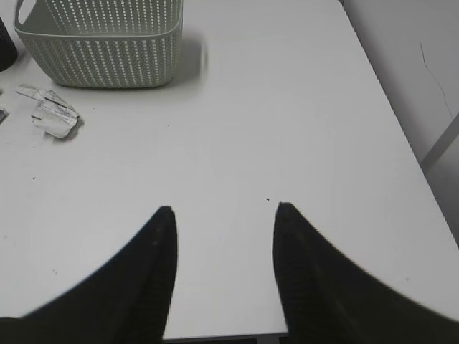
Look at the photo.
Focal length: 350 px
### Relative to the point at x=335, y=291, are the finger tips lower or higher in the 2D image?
The finger tips are higher in the 2D image.

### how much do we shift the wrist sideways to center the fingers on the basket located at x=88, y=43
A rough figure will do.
Roughly 16 cm left for the basket located at x=88, y=43.

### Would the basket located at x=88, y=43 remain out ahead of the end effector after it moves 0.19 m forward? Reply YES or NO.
YES

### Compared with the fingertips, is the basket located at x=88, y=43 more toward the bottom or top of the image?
The basket located at x=88, y=43 is nearer the top of the image than the fingertips.

